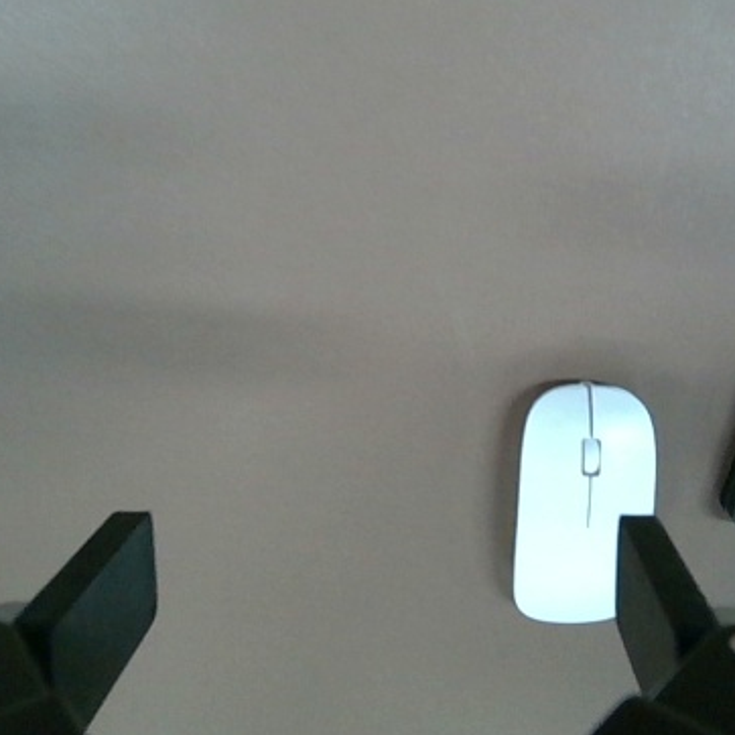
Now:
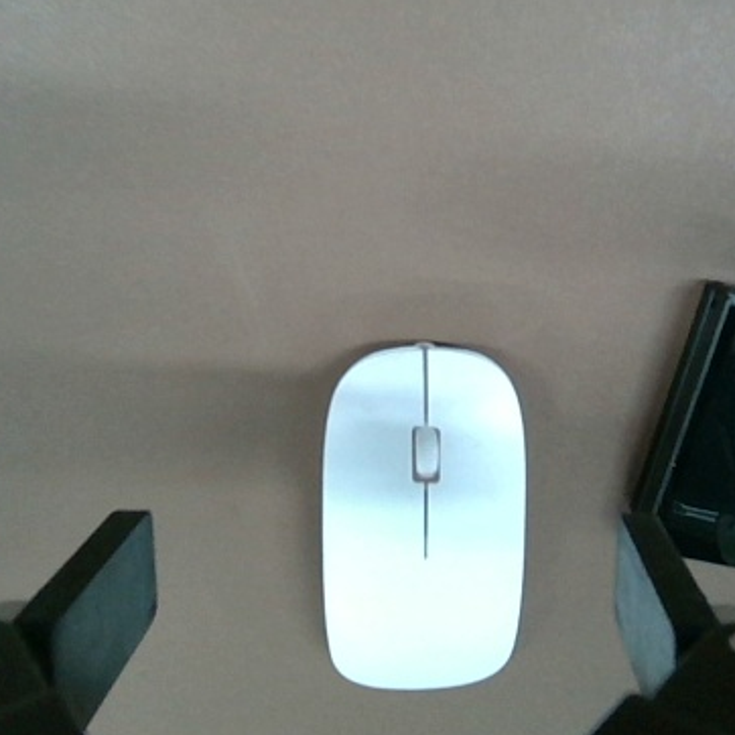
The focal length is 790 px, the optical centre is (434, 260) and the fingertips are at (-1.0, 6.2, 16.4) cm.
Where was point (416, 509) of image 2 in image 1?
[583, 494]
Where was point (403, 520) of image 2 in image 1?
[573, 503]
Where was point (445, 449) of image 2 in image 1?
[604, 455]
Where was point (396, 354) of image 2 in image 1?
[570, 389]
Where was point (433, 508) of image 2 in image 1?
[594, 494]
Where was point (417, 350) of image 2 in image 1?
[583, 387]
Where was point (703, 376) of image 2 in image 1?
out of view
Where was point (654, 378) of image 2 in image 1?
out of view
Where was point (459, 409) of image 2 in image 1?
[614, 429]
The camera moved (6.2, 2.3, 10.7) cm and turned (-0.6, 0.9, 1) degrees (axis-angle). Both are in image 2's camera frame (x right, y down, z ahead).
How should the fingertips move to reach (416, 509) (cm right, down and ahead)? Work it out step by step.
Same point in image 1: (583, 494)
Lens distortion: small
With the camera's turn undone = (583, 494) rotated by (0.6, -0.9, -1) degrees = (574, 482)
Parallax in x = 574 - 416 = 158 px
Pixels from centre = 574 - 434 = 140 px
Depth = (focal length * move right - pixels from centre * move ahead) / parallax = (790 * 6.2 - 140 * 10.7) / 158 = (4898 - 1498) / 158 = 3400 / 158 = 21.5 cm
Right of the camera = (x - centre x) * depth / focal length = (416 - 434) * 21.5 / 790 = -0.5 cm
Down from the camera = (y - centre y) * depth / focal length = (509 - 260) * 21.5 / 790 = 6.8 cm
Offset = (right, down, depth) - fingertips = (-0.5, 6.8, 21.5) - (-1.0, 6.2, 16.4) = (0.5, 0.6, 5.1) cm
Would closing now pinch that exact spot? no
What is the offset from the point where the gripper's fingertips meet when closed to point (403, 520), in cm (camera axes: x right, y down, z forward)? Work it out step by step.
Same point in image 1: (573, 503)
Lens distortion: small
With the camera's turn undone = (573, 503) rotated by (0.6, -0.9, -1) degrees = (564, 491)
Parallax in x = 564 - 403 = 161 px
Pixels from centre = 564 - 434 = 130 px
Depth = (focal length * move right - pixels from centre * move ahead) / parallax = (790 * 6.2 - 130 * 10.7) / 161 = (4898 - 1391) / 161 = 3507 / 161 = 21.8 cm
Right of the camera = (x - centre x) * depth / focal length = (403 - 434) * 21.8 / 790 = -0.9 cm
Down from the camera = (y - centre y) * depth / focal length = (520 - 260) * 21.8 / 790 = 7.2 cm
Offset = (right, down, depth) - fingertips = (-0.9, 7.2, 21.8) - (-1.0, 6.2, 16.4) = (0.1, 1.0, 5.4) cm
Would closing now pinch that exact spot? no
